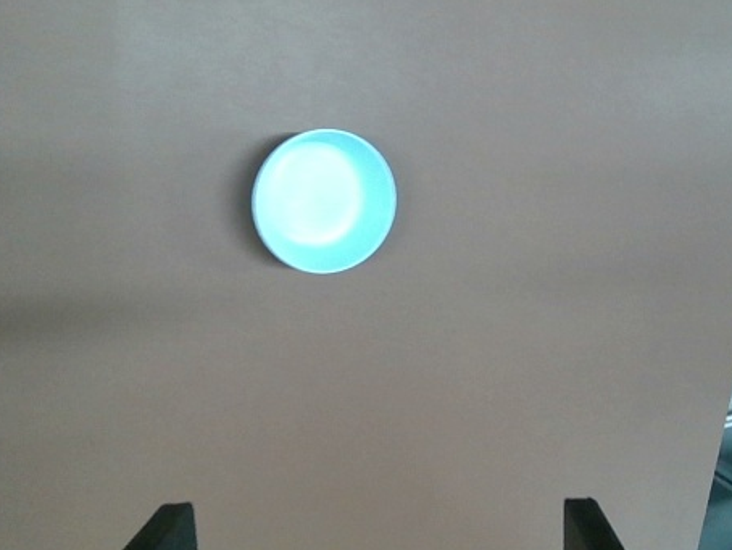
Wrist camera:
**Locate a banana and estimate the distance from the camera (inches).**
Not in this picture.

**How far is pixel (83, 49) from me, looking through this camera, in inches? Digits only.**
18.7

